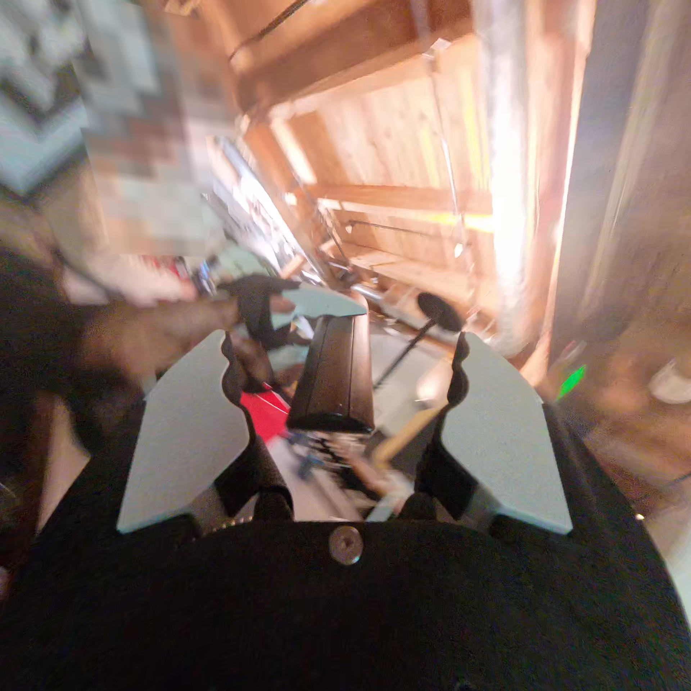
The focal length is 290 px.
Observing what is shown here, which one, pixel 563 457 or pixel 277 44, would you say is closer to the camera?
pixel 563 457

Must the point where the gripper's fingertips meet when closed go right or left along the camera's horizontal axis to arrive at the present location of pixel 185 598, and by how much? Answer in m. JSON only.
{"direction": "left", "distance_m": 0.024}

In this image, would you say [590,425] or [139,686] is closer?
[139,686]

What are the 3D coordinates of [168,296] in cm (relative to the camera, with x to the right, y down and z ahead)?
(-63.3, -17.5, 103.5)

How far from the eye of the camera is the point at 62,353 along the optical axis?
0.657 ft

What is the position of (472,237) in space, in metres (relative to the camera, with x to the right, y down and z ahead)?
(1.522, -1.297, 3.487)

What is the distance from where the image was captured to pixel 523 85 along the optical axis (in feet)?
4.82

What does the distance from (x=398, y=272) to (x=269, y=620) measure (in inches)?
190.69

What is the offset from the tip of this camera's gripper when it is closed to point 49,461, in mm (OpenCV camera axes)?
(-237, 101, 87)

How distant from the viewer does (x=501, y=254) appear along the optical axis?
229.7 centimetres

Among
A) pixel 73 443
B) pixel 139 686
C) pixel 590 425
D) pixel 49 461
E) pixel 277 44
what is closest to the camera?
pixel 139 686

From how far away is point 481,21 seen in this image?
1348mm

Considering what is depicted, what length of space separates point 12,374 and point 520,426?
34.7 cm

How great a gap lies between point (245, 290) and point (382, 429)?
3.33 meters

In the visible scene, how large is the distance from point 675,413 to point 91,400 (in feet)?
16.41

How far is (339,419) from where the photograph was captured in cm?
13.5

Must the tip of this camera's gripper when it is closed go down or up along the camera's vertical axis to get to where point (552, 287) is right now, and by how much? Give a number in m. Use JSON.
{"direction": "up", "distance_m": 0.364}

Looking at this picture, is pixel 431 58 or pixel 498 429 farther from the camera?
pixel 431 58

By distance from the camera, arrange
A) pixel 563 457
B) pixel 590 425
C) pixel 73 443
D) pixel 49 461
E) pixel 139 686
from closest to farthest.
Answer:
1. pixel 139 686
2. pixel 563 457
3. pixel 49 461
4. pixel 73 443
5. pixel 590 425

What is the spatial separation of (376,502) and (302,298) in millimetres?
2125

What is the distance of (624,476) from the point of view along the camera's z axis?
482.5 cm

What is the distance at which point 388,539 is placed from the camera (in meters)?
0.05

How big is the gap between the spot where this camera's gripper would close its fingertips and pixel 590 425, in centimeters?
82.8

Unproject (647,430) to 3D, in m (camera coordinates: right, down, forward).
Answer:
(4.014, 1.126, 3.851)

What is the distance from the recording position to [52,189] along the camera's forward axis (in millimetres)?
398

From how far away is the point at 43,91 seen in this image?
0.35 m

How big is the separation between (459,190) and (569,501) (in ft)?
11.92
